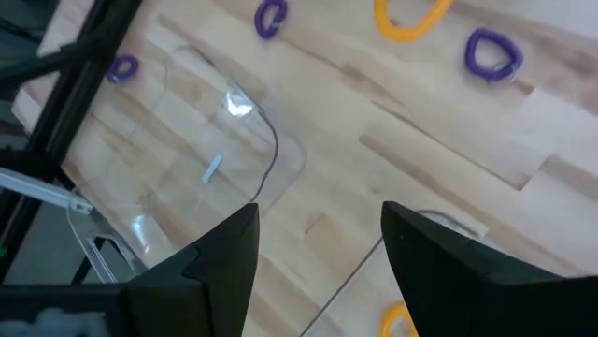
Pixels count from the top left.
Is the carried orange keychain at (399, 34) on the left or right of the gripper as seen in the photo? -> right
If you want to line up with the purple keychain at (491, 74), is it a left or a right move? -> right
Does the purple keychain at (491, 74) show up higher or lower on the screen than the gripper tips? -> higher
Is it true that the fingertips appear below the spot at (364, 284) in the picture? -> no
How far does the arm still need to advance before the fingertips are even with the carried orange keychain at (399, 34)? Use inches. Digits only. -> 10.3
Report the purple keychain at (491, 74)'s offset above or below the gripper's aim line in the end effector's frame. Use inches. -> 1.5 up
